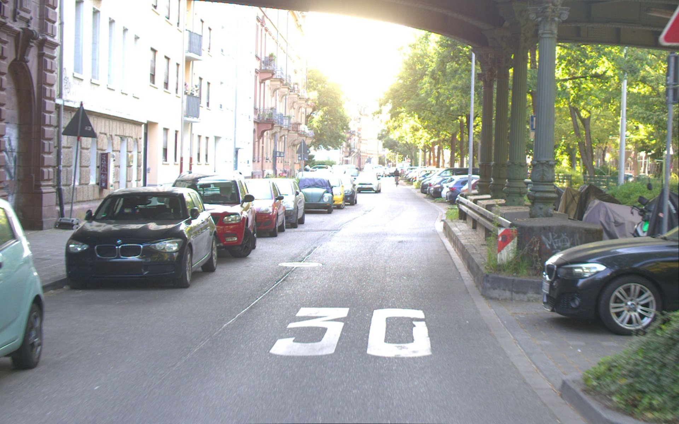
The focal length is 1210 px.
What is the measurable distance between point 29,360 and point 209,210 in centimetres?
986

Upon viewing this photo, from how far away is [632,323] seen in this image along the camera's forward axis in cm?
1231

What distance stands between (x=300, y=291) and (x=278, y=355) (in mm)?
6221

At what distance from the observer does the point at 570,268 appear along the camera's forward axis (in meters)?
12.8

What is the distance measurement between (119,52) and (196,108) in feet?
51.7

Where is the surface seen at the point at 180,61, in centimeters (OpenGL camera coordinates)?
(-619, 574, -4772)

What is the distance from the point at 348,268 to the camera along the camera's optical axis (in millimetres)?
21319

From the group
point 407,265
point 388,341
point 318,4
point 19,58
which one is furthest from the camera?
point 318,4

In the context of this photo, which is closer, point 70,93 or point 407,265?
point 407,265

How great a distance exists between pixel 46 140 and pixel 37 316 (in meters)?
18.0

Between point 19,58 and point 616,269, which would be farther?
point 19,58

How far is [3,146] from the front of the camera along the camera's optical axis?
23773 millimetres

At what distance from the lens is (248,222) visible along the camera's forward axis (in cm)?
2297

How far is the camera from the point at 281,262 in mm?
22408

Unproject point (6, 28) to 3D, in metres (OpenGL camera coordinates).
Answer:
(-6.49, 3.49, -23.73)

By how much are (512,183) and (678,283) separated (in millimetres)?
14023

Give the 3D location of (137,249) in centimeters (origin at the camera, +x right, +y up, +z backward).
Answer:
(-278, -58, -1691)

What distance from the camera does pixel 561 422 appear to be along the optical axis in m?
8.05

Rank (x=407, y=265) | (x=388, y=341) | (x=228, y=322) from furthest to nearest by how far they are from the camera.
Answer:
1. (x=407, y=265)
2. (x=228, y=322)
3. (x=388, y=341)

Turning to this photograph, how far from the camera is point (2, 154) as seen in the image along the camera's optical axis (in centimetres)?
2381

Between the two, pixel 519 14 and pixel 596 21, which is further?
pixel 596 21

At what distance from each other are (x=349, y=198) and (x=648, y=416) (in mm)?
44983

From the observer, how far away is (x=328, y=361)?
10.9 meters
